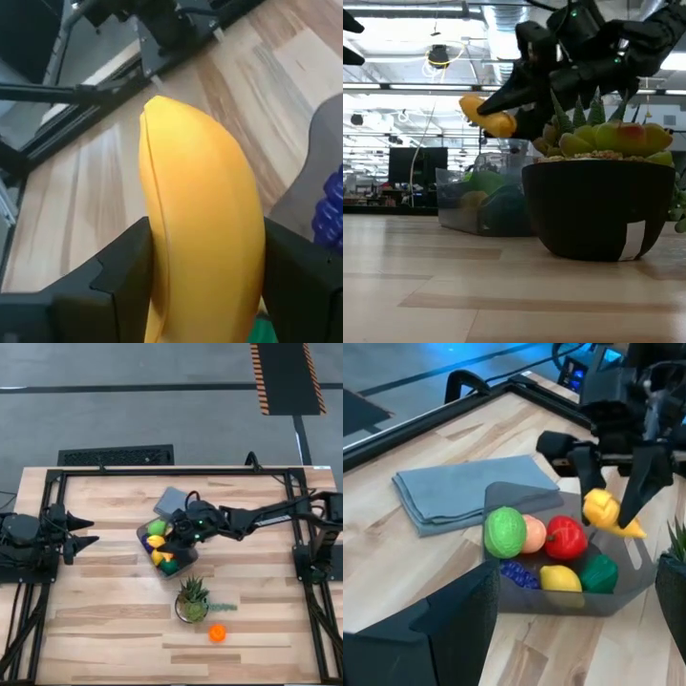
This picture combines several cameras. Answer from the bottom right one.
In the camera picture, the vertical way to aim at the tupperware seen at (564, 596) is down.
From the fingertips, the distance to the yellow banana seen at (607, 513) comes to 7 inches.
